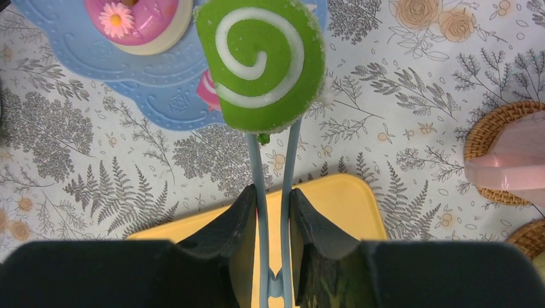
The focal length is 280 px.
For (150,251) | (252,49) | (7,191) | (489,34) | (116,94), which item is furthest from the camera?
(7,191)

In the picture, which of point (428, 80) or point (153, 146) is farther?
point (153, 146)

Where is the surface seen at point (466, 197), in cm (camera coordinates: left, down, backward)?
(-19.3, 4.0, -27.7)

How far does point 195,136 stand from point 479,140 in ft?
0.953

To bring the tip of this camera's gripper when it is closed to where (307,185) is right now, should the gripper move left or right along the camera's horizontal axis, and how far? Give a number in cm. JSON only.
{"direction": "right", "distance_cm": 3.5}

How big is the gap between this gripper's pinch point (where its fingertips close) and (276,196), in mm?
154

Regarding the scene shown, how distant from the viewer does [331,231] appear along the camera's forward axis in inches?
3.31

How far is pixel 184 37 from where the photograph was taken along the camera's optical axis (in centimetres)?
19.8

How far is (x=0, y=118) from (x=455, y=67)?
53.3 cm

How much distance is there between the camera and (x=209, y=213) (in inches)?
12.28

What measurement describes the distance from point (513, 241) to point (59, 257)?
361mm

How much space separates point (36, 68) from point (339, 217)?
40.2 centimetres

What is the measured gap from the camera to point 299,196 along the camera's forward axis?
0.121 m

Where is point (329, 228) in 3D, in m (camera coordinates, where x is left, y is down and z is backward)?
(-0.017, 0.022, -0.086)

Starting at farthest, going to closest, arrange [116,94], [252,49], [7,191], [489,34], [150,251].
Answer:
[7,191] > [116,94] > [489,34] > [252,49] > [150,251]

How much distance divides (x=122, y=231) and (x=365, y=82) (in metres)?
0.335

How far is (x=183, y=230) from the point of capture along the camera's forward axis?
0.326m

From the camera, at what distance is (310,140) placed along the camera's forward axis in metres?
0.295

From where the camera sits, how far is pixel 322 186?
295mm

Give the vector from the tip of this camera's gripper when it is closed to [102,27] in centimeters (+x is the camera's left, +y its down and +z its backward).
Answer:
(10.8, -10.0, -2.4)

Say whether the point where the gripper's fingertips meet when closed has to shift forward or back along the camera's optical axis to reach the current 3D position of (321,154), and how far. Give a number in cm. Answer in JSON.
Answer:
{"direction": "forward", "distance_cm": 14.6}

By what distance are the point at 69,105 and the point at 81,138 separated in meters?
0.042

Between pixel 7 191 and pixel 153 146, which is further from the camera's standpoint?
pixel 7 191

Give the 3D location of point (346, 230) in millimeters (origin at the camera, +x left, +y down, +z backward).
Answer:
(-76, 78, -296)

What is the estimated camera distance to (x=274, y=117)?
111mm

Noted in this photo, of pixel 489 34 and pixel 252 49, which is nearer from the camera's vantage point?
pixel 252 49

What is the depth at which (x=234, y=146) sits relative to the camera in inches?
12.16
